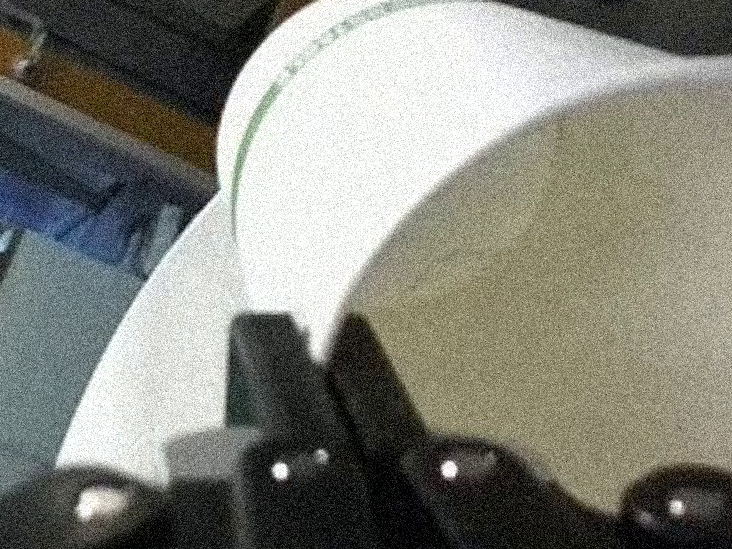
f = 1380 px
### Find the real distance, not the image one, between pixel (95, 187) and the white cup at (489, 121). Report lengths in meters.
Roughly 3.96 m in a straight line.

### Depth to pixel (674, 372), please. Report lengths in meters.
It's 0.22 m away.

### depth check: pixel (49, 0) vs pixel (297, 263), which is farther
Pixel (49, 0) is further.

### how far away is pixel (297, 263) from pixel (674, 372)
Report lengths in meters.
Estimated: 0.07 m.

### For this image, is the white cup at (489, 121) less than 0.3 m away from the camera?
yes

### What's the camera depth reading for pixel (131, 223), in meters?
Pixel (131, 223) sits about 4.07 m away.

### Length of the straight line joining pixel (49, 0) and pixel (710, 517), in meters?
Approximately 3.87 m.

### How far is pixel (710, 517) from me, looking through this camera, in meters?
0.13 m.

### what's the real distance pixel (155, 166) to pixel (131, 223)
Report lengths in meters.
Around 0.38 m, point to point.

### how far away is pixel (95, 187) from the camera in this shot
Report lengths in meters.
Depth: 4.03 m.

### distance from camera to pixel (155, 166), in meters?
The camera is 3.74 m from pixel (155, 166).

